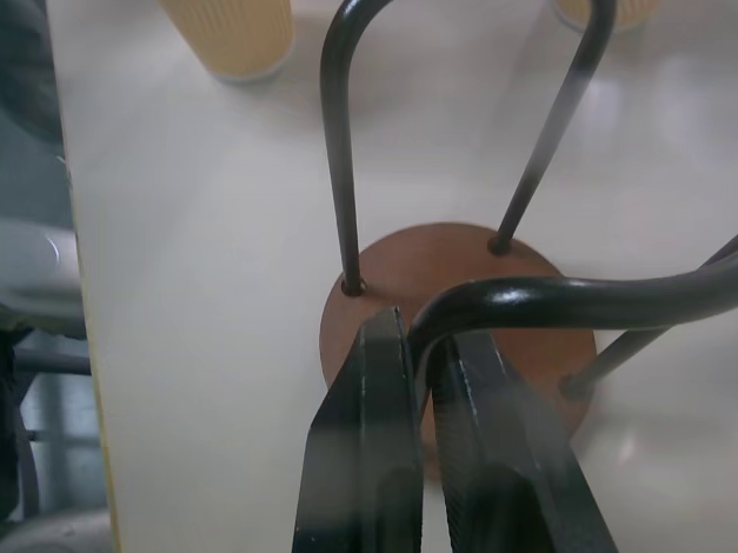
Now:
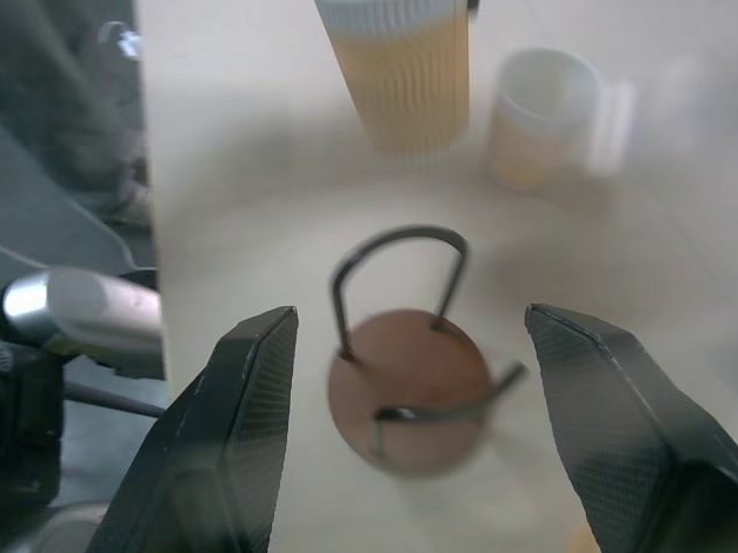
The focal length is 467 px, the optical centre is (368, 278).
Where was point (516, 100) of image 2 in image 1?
out of view
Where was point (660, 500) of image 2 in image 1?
on the gripper
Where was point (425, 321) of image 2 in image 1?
[481, 241]
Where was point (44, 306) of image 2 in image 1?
out of view
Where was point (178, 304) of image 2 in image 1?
[105, 249]
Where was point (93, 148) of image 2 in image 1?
hidden
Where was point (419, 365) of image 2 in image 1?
hidden
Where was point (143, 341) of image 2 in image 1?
hidden
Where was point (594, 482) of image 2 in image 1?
on the gripper
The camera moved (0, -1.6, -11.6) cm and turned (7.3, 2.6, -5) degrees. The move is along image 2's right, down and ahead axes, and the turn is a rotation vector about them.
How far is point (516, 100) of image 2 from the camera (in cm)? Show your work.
Same point in image 1: out of view, so can't triangulate
Depth by eye ≈ 34.3 cm
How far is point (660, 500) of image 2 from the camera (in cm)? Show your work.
Same point in image 1: it moves with the camera, so can't triangulate
Depth by eye ≈ 6.1 cm
